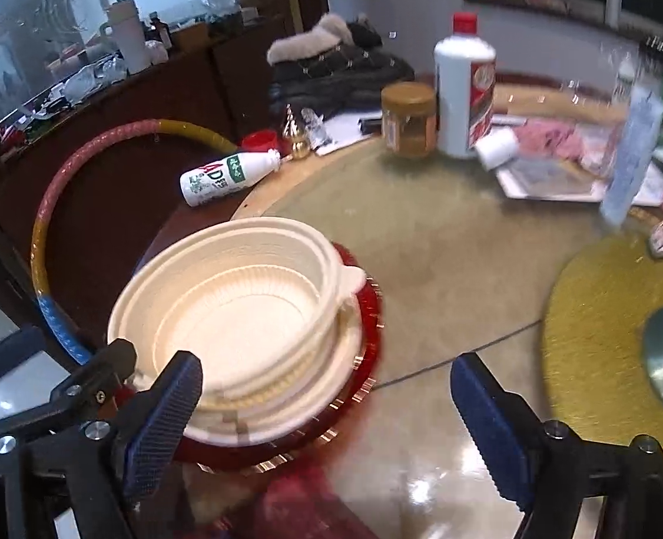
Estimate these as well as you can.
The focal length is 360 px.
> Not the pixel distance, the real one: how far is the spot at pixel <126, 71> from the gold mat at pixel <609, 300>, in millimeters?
Straight line: 1310 millimeters.
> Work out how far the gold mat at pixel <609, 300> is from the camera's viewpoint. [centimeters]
Somewhere near 27.3 centimeters.
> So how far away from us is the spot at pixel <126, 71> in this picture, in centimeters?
90.8 centimeters.
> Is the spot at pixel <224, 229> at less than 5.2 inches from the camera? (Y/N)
N
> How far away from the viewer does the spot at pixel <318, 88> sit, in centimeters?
Around 54.9 centimeters.
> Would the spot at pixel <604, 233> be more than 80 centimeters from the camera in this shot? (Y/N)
N
